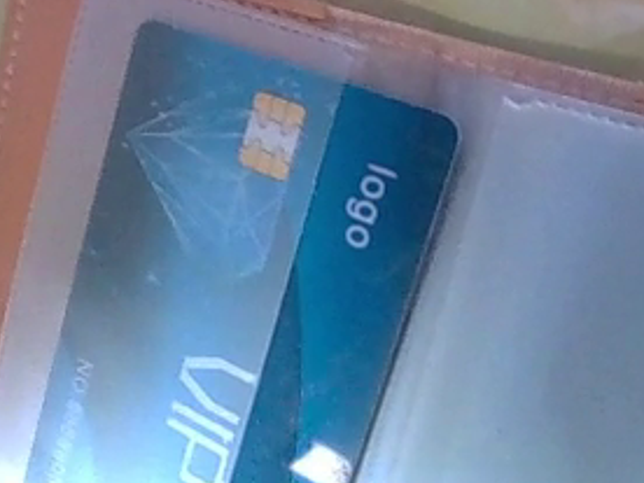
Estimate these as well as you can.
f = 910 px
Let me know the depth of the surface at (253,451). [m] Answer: 0.14m
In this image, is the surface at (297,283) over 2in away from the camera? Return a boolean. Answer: true
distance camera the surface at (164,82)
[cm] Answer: 15cm
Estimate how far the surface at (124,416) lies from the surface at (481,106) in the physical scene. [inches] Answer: 3in
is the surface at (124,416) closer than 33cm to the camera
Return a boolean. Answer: true
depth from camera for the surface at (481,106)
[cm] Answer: 13cm
